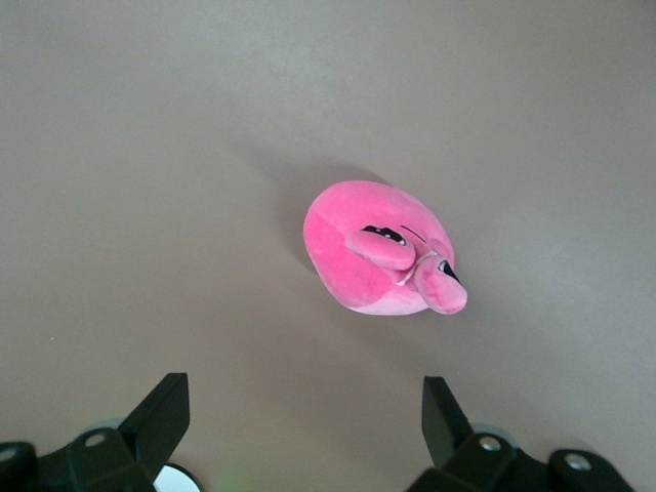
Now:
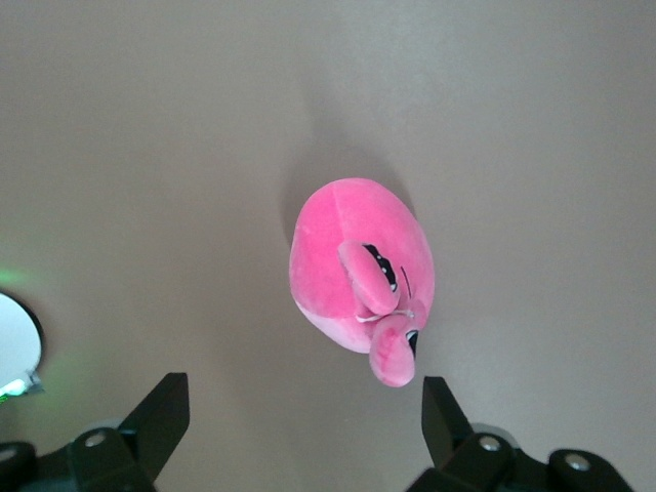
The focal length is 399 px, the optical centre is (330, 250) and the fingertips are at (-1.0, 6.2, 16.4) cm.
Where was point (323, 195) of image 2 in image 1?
[311, 219]
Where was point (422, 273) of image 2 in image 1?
[421, 218]
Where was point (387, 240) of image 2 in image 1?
[377, 214]
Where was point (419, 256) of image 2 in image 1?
[409, 209]
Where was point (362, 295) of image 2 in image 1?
[384, 263]
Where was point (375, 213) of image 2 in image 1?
[355, 203]
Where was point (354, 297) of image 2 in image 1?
[383, 270]
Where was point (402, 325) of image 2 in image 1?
[431, 264]
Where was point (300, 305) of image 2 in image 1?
[354, 308]
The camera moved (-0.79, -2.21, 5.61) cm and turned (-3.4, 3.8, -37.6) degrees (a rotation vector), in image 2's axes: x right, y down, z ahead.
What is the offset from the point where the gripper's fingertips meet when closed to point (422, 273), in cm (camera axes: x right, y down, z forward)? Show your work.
In image 1: (421, 218)
Lens distortion: small
With the camera's turn undone = (421, 218) rotated by (3.4, -3.8, 37.6) degrees = (404, 250)
Disparity in y = 250 - 273 = -23 px
Pixels from centre = 250 - 250 = 0 px
Depth = (focal length * move down - pixels from centre * move ahead) / disparity = (399 * (-2.21) - 0 * 5.61) / (-23) = (-881.79 - 0) / (-23) = -881.79 / (-23) = 38.3 cm
Right of the camera = (x - centre x) * depth / focal length = (422 - 330) * 38.3 / 399 = 8.8 cm
Down from the camera = (y - centre y) * depth / focal length = (273 - 250) * 38.3 / 399 = 2.2 cm
Offset = (right, down, depth) - fingertips = (8.8, 2.2, 38.3) - (-1.0, 6.2, 16.4) = (9.8, -4.0, 21.9) cm
Between the fingers? no
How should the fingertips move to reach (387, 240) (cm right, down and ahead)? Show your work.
In image 1: (377, 214)
Lens distortion: small
With the camera's turn undone = (377, 214) rotated by (3.4, -3.8, 37.6) degrees = (372, 220)
Disparity in y = 220 - 240 = -20 px
Pixels from centre = 220 - 250 = -30 px
Depth = (focal length * move down - pixels from centre * move ahead) / disparity = (399 * (-2.21) - (-30) * 5.61) / (-20) = (-881.79 - (-168.3)) / (-20) = -713.49 / (-20) = 35.7 cm
Right of the camera = (x - centre x) * depth / focal length = (387 - 330) * 35.7 / 399 = 5.1 cm
Down from the camera = (y - centre y) * depth / focal length = (240 - 250) * 35.7 / 399 = -0.9 cm
Offset = (right, down, depth) - fingertips = (5.1, -0.9, 35.7) - (-1.0, 6.2, 16.4) = (6.1, -7.1, 19.3) cm
Between the fingers? no
